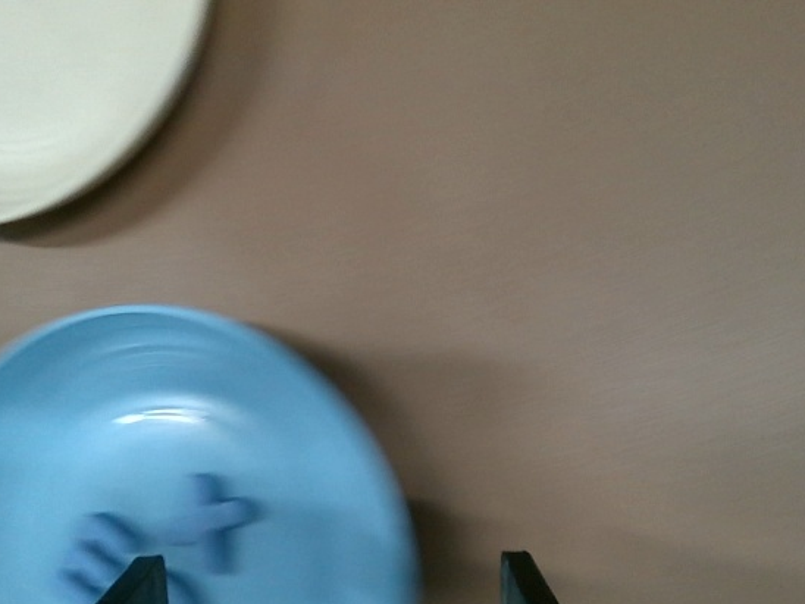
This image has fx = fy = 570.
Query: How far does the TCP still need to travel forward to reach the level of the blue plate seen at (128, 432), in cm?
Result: 6.1 cm
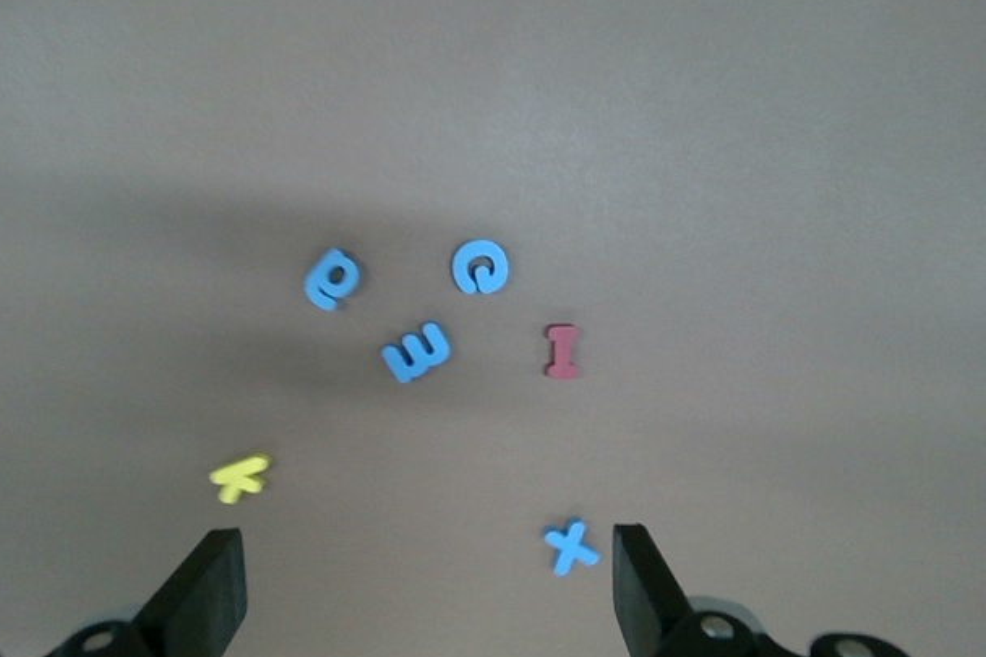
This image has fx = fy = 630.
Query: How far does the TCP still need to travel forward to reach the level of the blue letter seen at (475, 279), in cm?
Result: 20.7 cm
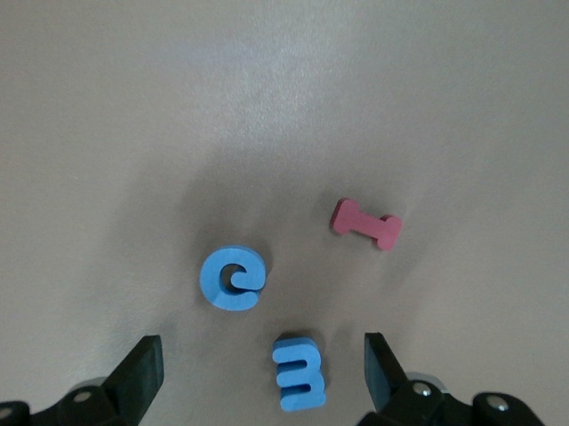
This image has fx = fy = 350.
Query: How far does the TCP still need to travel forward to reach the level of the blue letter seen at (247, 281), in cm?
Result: 0.8 cm
